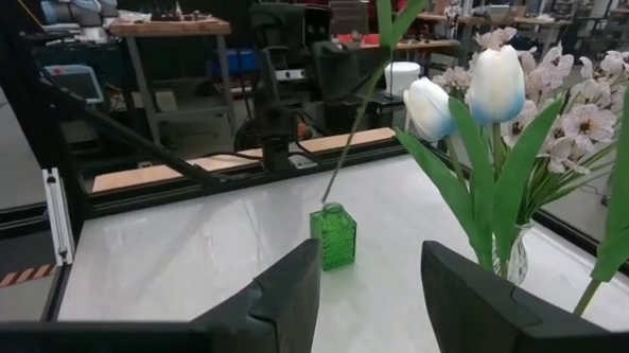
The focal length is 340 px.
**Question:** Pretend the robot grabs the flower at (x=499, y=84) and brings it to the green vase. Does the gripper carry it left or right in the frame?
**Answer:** left

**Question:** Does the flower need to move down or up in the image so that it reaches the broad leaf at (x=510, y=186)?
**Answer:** down

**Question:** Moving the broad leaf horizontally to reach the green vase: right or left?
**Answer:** left

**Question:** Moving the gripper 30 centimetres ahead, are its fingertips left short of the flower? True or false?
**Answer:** False

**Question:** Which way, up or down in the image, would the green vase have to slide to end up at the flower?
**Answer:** up

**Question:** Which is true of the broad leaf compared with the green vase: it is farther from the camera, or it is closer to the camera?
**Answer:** closer

